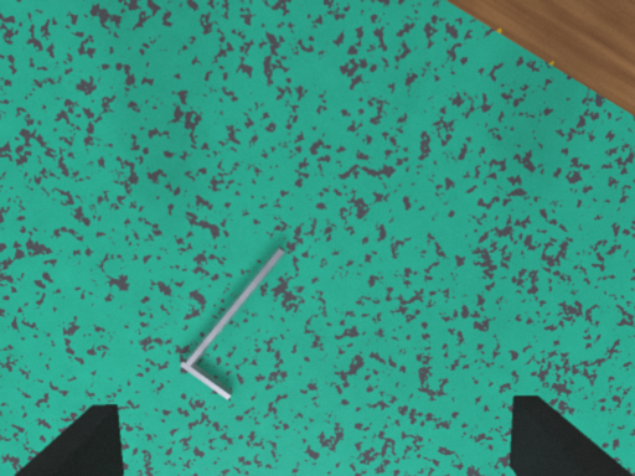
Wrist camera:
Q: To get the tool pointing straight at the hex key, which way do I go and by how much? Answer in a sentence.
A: I'd say 32 mm to the left and 18 mm up.
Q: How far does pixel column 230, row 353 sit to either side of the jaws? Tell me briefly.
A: Maybe 32 mm to the left.
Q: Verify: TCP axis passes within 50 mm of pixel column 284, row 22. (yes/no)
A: no
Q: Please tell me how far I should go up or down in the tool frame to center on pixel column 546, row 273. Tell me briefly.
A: Target offset 34 mm up.
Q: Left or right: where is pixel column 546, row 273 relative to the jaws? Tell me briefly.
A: Right!
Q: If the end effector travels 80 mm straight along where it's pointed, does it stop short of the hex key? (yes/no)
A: no
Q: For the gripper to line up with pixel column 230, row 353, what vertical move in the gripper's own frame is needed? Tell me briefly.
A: Looks like 4 mm up.
